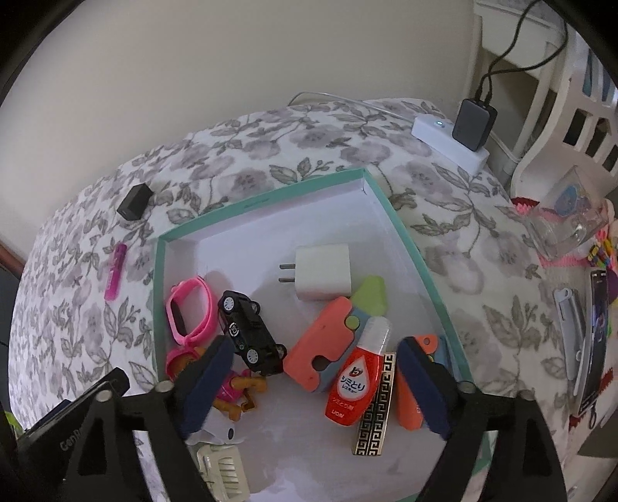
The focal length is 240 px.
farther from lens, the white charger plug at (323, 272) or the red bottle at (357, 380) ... The white charger plug
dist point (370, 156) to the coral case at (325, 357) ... 25 centimetres
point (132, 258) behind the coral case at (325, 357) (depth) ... 9 centimetres
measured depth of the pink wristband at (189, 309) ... 21 centimetres
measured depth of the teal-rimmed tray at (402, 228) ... 20 centimetres
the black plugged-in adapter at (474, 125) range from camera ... 21 centimetres
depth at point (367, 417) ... 14 centimetres
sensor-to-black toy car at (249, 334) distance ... 17 centimetres
